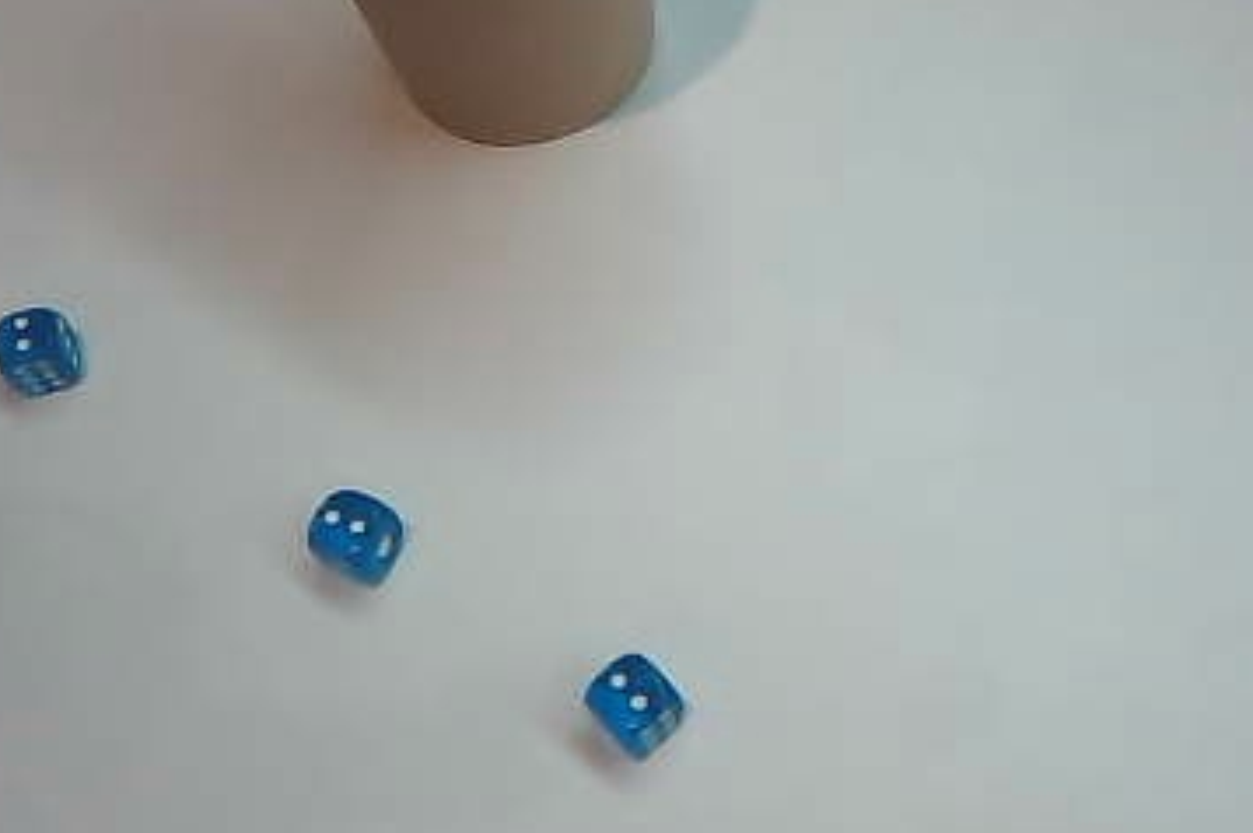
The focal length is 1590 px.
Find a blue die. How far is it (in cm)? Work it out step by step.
Pixel: (631, 701)
Endpoints: (602, 671), (667, 735)
Apparent size = √((667 - 602)² + (735 - 671)²) = 91 px
Physical size ≈ 1.4 cm
Depth = focal length × physical size / apparent size = 1590 × 1.4 / 91 = 24.5 cm
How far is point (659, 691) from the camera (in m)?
0.242
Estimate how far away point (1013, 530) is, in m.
0.260
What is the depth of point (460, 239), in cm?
30.1
